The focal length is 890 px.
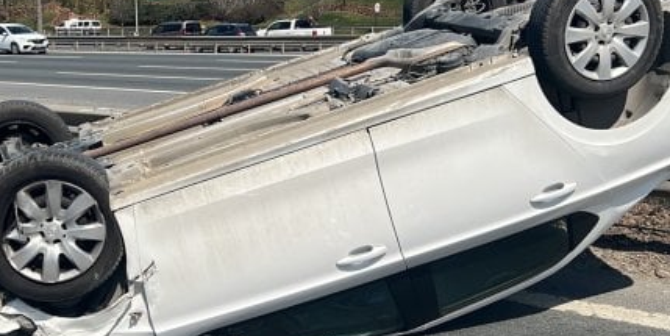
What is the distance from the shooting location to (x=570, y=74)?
385 centimetres

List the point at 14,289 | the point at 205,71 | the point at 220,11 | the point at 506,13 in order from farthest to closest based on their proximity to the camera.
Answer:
1. the point at 220,11
2. the point at 205,71
3. the point at 506,13
4. the point at 14,289

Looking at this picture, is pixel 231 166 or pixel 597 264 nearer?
pixel 231 166

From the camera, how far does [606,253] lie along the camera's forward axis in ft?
18.6

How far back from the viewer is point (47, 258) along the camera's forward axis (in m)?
3.63

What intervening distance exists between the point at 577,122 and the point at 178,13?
246ft

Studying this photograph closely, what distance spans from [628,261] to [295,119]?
101 inches

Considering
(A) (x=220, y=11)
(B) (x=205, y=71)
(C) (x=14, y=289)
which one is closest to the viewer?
(C) (x=14, y=289)

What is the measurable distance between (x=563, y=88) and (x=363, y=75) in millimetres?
1073

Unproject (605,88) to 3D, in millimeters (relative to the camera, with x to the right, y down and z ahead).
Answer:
(1157, -343, 3931)

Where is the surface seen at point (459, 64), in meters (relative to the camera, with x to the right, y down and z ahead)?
(0.58, -0.48, 4.21)

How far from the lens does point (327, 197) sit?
3.66m

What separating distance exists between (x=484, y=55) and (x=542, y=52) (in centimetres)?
40

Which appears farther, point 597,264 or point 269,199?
point 597,264

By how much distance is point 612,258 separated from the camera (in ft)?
18.4

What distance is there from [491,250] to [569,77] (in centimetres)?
82

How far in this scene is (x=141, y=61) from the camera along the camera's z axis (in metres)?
31.2

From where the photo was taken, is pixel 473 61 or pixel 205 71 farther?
pixel 205 71

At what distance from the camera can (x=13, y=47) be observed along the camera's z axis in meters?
38.2

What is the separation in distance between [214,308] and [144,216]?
489 millimetres

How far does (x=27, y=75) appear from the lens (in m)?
24.6

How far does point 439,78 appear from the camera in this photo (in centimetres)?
394

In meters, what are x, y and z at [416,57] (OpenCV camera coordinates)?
(0.40, -0.54, 4.42)
